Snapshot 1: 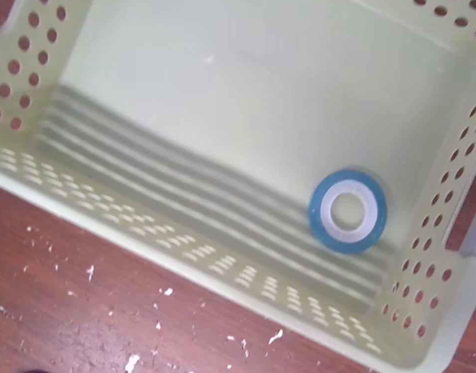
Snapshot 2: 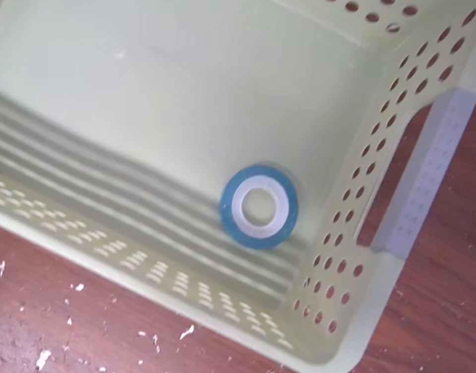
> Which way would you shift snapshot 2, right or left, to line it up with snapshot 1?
right
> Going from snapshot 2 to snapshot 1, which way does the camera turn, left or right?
left
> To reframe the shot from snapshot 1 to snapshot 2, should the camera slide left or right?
right
